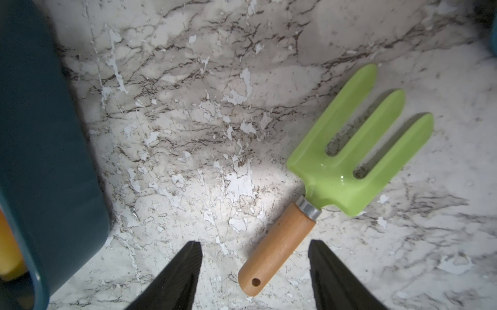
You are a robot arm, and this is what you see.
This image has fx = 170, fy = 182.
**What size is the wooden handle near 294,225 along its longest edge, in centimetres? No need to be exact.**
8 cm.

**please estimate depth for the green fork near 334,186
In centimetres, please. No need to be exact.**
13 cm.

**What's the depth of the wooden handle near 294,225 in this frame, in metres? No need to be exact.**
0.13 m.

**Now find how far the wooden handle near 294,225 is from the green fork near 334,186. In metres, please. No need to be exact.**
0.04 m.

